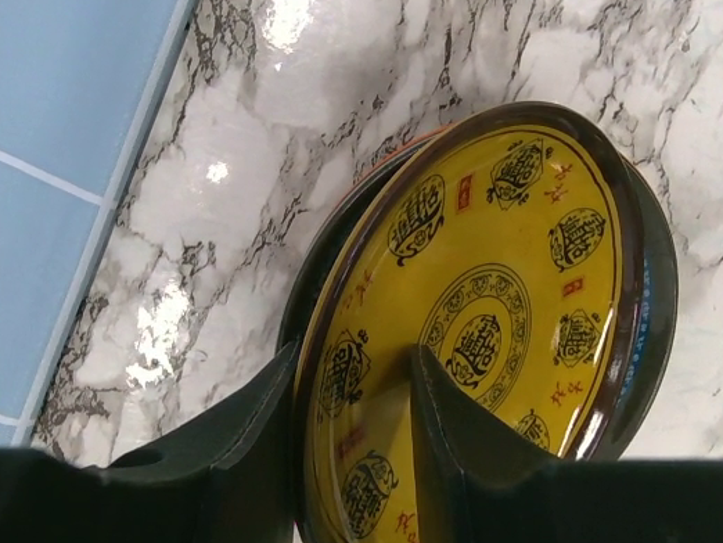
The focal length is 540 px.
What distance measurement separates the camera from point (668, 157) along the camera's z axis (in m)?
0.220

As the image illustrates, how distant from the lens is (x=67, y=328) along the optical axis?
0.188 meters

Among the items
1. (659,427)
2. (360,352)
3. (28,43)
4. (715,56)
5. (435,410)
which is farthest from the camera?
(659,427)

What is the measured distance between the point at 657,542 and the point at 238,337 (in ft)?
0.610

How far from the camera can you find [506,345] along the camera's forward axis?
180 mm

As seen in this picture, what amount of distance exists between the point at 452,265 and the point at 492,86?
0.272 feet

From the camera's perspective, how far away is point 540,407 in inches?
7.40

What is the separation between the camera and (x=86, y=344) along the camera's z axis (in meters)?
0.196

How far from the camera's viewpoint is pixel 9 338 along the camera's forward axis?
0.608ft

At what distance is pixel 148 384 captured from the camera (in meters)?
0.202

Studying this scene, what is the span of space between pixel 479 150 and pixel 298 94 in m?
0.075

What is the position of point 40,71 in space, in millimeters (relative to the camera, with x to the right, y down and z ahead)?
(-100, -62, 173)

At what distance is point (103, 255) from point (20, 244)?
25 mm

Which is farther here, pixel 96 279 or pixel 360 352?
pixel 96 279

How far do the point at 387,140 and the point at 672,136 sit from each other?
0.120m

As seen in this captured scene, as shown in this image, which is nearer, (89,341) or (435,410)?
(435,410)

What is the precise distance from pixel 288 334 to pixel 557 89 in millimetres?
139

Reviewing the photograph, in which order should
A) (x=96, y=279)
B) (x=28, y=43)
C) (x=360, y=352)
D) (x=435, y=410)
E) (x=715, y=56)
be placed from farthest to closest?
(x=715, y=56) → (x=96, y=279) → (x=28, y=43) → (x=360, y=352) → (x=435, y=410)

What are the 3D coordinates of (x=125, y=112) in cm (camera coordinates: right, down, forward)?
(-7.5, -5.0, 17.6)

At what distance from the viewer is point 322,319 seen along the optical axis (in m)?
0.126

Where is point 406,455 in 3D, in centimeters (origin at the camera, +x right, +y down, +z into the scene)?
(1.3, 5.4, 15.7)

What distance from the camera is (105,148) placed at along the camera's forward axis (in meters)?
0.177

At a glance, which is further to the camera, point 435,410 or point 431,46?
point 431,46
